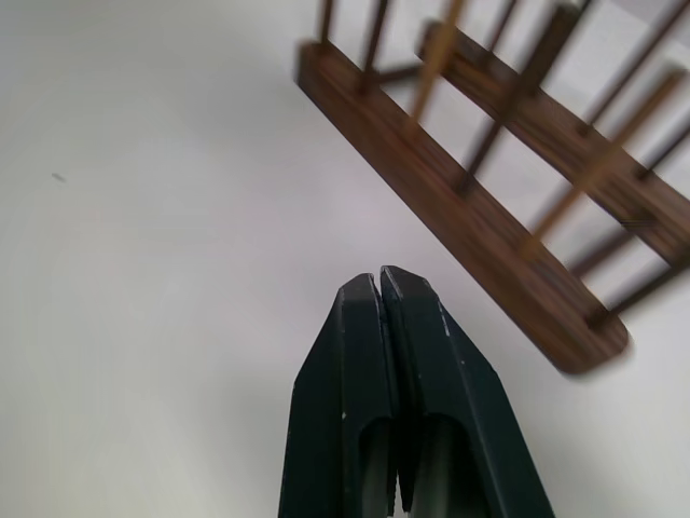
Which sits in front relative to the camera, pixel x=537, y=52 or pixel x=315, y=66?
Options: pixel x=537, y=52 | pixel x=315, y=66
pixel x=537, y=52

Give me the range from the camera to pixel x=391, y=418.
Options: 42mm | 60mm
60mm

How far away does pixel x=369, y=130 sit from the point where this was shot?
Options: 407mm | 96mm | 197mm
197mm

Is distance camera to pixel x=534, y=340 smaller than 290mm?
Options: Yes | No
Yes

